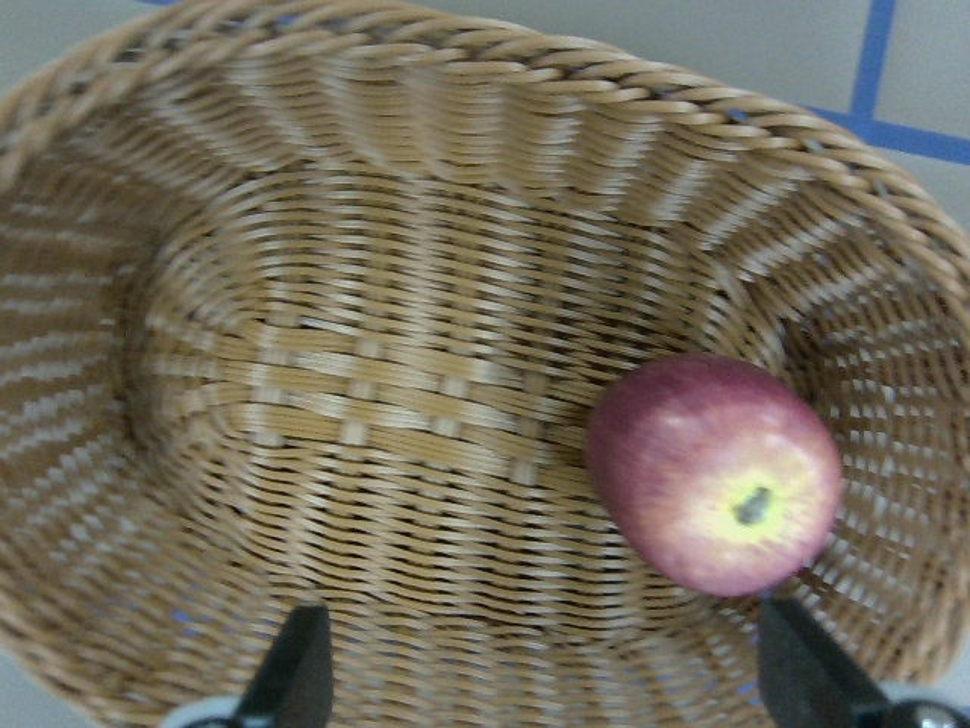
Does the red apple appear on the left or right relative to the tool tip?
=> Right
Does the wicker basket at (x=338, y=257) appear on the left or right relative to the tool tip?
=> Left
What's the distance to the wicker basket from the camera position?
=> 26 centimeters
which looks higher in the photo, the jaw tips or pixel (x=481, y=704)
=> The jaw tips
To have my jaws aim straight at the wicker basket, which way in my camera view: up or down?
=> Up
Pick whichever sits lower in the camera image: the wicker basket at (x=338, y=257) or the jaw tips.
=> The jaw tips
